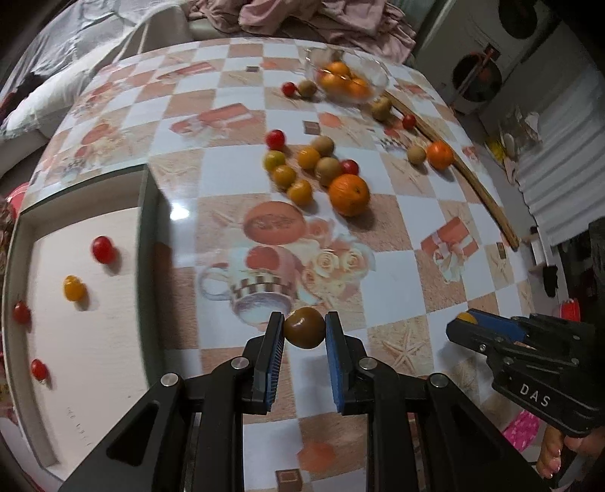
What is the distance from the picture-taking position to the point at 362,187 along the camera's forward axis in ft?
0.61

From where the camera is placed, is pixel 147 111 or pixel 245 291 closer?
pixel 245 291

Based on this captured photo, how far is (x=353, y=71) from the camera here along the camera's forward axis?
0.29 meters

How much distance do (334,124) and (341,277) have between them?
0.19 m

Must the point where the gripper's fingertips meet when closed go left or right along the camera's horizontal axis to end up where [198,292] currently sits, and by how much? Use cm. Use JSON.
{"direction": "left", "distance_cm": 8.1}

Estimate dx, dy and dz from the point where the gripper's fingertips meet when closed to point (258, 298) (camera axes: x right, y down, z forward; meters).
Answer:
(-0.034, -0.005, 0.042)

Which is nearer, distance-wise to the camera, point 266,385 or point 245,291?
point 266,385

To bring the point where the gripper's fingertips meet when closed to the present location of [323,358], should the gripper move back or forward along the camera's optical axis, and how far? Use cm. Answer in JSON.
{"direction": "forward", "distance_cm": 3.6}

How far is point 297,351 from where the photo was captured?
16.5 cm

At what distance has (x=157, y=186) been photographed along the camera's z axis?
0.18 meters

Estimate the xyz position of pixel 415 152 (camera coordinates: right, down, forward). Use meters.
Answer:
(0.136, -0.130, 0.242)

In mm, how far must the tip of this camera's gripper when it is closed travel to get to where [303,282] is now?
55

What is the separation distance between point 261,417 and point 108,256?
176mm

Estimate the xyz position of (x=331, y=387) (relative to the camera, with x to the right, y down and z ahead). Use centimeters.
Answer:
(2.0, 9.9, 16.0)

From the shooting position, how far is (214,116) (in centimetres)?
22.5

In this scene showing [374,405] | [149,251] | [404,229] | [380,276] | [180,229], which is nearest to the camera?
[374,405]

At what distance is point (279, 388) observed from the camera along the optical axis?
15.3 centimetres

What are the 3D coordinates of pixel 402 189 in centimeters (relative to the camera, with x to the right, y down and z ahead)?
(11.1, -7.8, 23.9)

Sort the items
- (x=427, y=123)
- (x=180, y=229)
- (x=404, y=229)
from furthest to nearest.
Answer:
(x=427, y=123), (x=404, y=229), (x=180, y=229)

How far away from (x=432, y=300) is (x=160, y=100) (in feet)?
1.38

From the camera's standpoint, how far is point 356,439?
0.15 metres

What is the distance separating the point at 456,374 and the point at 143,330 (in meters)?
0.28

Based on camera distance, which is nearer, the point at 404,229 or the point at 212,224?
the point at 212,224

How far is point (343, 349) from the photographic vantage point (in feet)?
0.28

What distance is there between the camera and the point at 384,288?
19.5cm

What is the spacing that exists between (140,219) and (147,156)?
0.11m

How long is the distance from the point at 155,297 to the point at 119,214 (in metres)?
0.09
